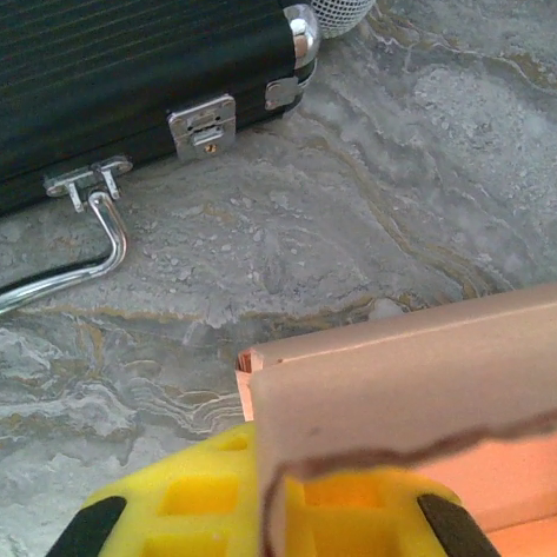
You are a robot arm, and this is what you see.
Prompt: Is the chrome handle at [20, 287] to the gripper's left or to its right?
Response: left

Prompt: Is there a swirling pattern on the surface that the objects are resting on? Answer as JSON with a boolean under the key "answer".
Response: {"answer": true}

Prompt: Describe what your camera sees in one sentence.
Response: A black case with silver metal fittings and an open cardboard box sit on a grey marbled surface, with yellow gripper fingers at the bottom of the view.

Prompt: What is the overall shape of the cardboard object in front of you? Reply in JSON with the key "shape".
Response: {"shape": "rectangular"}

